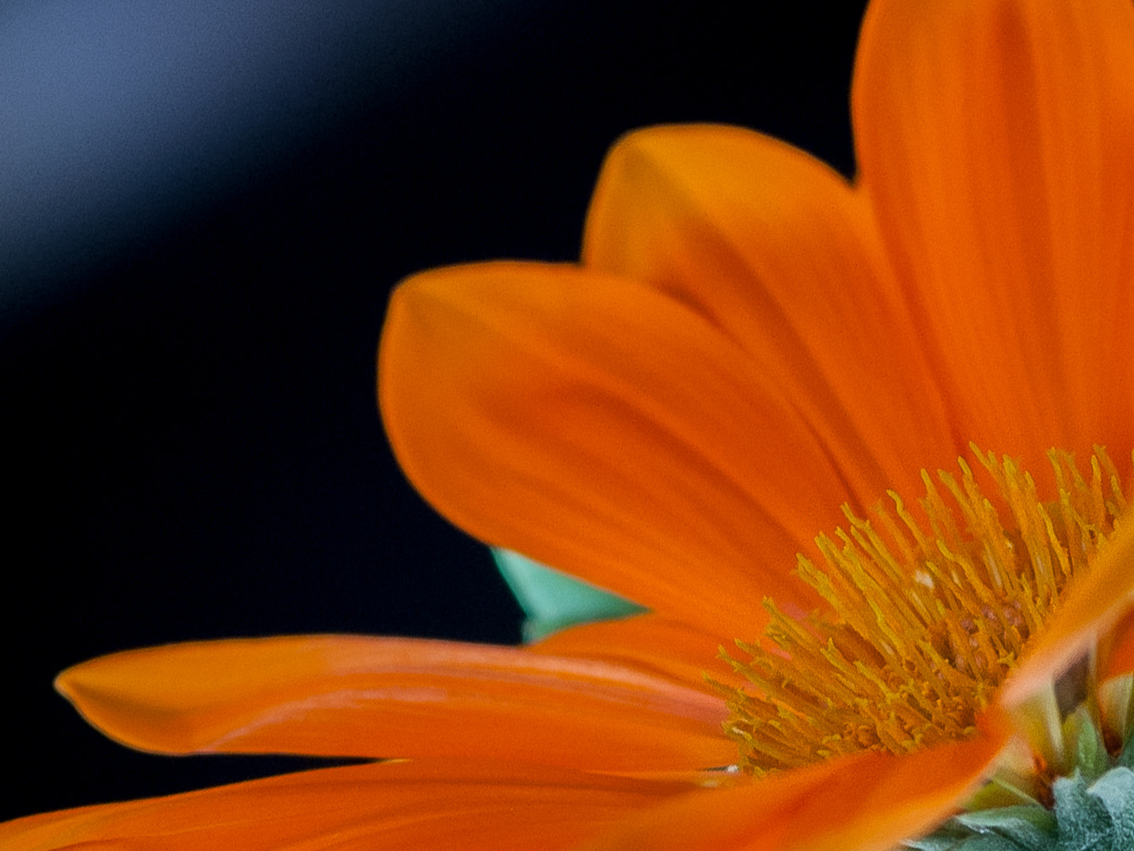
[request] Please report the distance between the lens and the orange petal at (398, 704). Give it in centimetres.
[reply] 9.7 cm
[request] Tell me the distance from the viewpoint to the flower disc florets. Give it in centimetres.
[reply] 11.5 cm
